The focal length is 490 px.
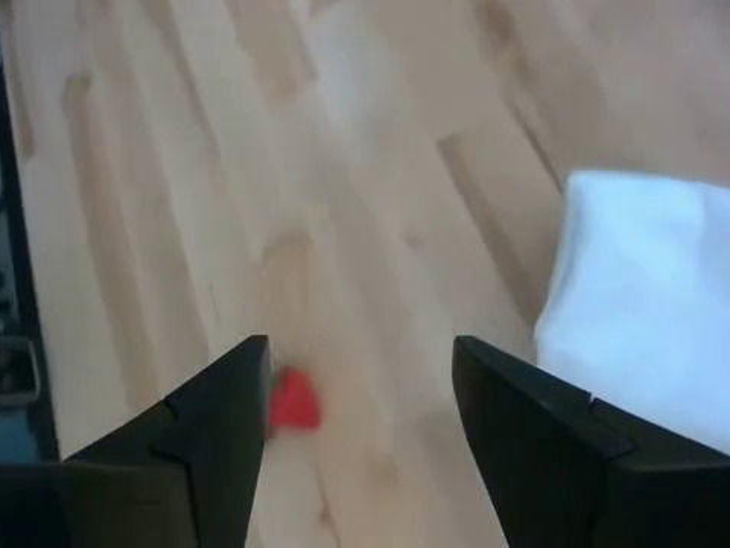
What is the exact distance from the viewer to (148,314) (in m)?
0.327

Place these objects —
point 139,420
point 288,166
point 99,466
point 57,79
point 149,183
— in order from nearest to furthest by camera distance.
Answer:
point 99,466, point 139,420, point 288,166, point 149,183, point 57,79

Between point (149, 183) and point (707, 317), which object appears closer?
point (707, 317)

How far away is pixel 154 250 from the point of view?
1.103 ft

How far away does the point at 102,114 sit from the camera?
38.0 centimetres

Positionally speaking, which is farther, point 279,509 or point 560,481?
point 279,509

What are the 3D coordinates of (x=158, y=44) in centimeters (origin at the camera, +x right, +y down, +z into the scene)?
(-16.2, -18.0, 37.4)

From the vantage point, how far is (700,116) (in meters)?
0.242

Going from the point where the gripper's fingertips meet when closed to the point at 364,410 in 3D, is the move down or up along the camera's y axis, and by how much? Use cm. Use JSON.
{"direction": "down", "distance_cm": 5.6}

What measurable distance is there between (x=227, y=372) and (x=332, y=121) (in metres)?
0.252

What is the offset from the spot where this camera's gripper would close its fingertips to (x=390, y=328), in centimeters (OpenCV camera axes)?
(1.1, 1.2, 16.2)

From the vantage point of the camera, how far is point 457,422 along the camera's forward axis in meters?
0.252

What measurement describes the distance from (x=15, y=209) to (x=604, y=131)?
0.439 metres

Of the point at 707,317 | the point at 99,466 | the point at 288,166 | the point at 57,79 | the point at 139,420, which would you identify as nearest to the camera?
the point at 99,466

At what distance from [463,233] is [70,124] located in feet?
1.107

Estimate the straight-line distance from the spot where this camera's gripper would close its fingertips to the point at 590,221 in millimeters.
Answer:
145

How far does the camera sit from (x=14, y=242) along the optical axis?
1.272ft

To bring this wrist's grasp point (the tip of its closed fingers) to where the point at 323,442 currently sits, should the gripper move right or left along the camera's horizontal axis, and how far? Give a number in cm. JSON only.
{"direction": "left", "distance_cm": 2.6}

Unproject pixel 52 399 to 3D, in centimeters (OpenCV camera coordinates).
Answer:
(-22.7, 9.1, 34.2)

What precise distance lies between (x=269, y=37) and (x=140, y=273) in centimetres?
18.8

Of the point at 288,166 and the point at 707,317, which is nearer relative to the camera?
the point at 707,317

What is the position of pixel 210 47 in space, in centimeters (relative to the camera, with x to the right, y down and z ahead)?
(-11.4, -16.7, 35.4)

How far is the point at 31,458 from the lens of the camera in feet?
1.095

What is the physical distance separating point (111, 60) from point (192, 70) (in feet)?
0.298

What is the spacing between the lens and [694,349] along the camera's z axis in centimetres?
20.3

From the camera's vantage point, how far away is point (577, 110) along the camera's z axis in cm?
26.1

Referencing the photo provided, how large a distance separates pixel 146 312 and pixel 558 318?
0.844ft
